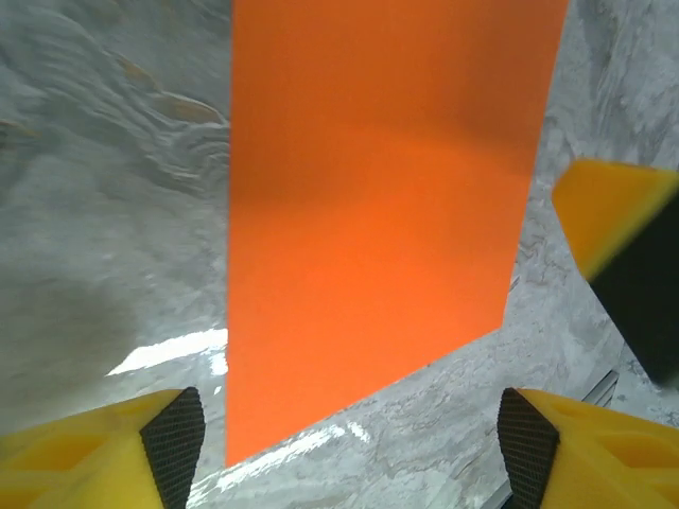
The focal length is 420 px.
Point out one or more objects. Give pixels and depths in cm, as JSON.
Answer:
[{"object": "sheet", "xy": [382, 202], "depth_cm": 15.3}]

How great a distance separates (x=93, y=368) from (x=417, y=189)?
0.405 feet

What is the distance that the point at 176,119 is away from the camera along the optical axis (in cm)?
9.5

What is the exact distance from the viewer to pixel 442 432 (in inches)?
9.61

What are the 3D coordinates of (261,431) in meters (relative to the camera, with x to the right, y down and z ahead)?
(-0.028, 0.059, 0.140)

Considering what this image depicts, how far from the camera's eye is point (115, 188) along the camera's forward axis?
0.295 feet

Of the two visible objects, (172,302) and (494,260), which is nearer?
(172,302)

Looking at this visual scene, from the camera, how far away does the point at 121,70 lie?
0.278ft

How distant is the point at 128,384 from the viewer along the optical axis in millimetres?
103

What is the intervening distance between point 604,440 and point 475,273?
0.515 ft

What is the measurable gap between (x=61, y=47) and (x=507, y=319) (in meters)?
0.262

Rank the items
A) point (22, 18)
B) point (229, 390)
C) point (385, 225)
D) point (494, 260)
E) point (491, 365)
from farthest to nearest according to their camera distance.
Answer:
point (491, 365) → point (494, 260) → point (385, 225) → point (229, 390) → point (22, 18)

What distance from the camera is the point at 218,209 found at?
10.8 cm

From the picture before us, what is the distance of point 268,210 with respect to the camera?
0.119 m

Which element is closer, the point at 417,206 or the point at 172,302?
the point at 172,302

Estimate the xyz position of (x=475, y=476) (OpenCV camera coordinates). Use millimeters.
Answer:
(98, 165, 307)

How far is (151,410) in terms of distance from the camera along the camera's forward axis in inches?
2.99
